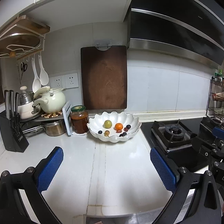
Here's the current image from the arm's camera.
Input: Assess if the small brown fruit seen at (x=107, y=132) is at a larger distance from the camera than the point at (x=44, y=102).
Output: Yes
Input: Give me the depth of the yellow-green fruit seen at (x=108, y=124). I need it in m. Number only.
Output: 0.598
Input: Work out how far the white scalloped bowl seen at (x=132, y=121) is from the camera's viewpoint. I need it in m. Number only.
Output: 0.620
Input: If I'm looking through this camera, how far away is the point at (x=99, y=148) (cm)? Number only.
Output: 46.5
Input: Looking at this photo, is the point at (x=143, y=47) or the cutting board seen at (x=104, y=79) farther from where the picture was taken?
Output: cutting board seen at (x=104, y=79)
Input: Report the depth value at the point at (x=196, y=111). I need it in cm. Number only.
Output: 72.3
